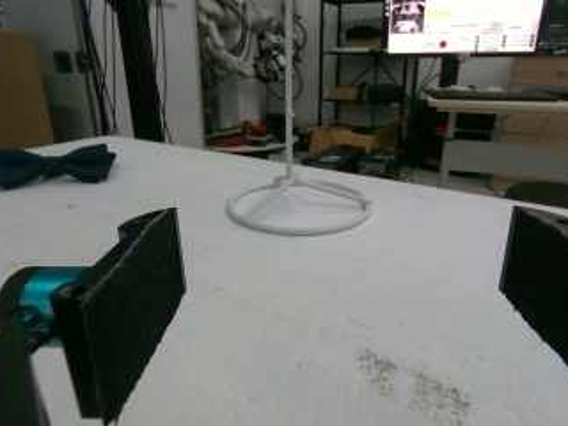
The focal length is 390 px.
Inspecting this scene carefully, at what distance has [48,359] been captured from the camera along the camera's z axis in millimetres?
189

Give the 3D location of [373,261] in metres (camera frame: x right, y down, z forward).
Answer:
(0.064, 0.035, 0.272)

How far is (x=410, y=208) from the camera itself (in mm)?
366

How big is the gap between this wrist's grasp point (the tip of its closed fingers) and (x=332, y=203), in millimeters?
274

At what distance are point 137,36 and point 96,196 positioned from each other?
41.16 inches

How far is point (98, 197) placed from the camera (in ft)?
1.318

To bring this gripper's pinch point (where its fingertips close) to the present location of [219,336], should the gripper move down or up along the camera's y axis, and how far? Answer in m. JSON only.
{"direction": "down", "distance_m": 0.058}

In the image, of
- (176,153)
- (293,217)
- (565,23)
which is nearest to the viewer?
(293,217)

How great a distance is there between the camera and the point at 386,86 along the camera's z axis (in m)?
2.910

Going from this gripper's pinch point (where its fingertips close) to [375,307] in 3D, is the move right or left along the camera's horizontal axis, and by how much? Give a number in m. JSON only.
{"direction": "right", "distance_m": 0.039}

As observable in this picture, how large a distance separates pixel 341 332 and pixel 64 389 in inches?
5.12

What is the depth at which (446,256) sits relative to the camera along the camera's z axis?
10.94 inches

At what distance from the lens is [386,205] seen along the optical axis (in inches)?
14.83

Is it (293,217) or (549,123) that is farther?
(549,123)

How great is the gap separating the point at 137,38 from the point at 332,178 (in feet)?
3.569

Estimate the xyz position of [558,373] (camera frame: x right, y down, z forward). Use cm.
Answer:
(12.7, 7.4, 17.1)

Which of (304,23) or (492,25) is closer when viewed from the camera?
(492,25)

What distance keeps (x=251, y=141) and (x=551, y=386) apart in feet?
9.098

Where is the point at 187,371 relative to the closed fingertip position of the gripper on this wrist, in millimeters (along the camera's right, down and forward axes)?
(-58, 67, 68)

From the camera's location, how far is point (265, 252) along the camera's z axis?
0.945 feet

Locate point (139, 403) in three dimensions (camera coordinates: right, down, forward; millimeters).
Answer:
(-61, 80, 164)

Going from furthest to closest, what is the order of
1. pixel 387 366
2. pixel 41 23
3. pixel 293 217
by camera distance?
1. pixel 41 23
2. pixel 293 217
3. pixel 387 366

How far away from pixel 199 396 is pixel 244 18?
117.88 inches

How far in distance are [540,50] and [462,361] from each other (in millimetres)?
1773

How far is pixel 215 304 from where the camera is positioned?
0.748 ft

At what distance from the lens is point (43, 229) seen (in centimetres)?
33.1

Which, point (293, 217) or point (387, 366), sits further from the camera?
point (293, 217)
